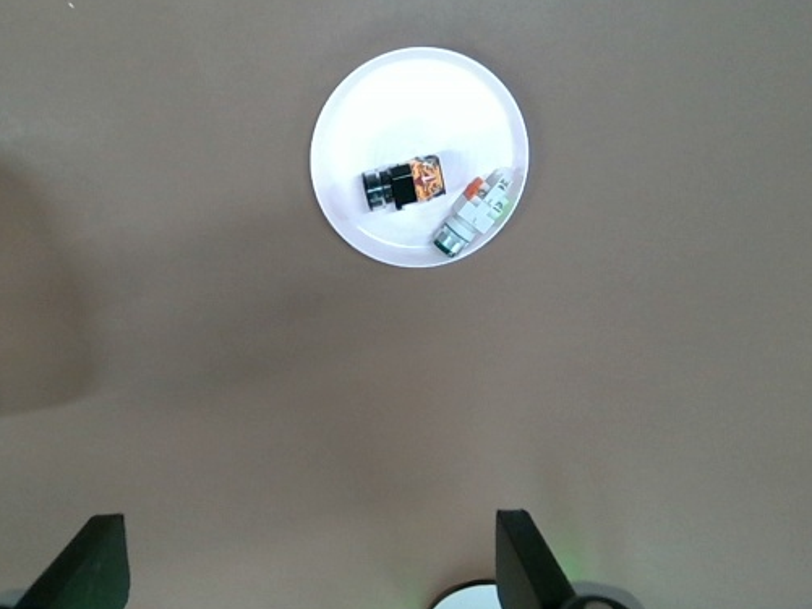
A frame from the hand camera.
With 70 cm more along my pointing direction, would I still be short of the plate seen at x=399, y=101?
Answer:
No.
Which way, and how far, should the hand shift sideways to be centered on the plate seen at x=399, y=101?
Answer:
Right 0.055 m.
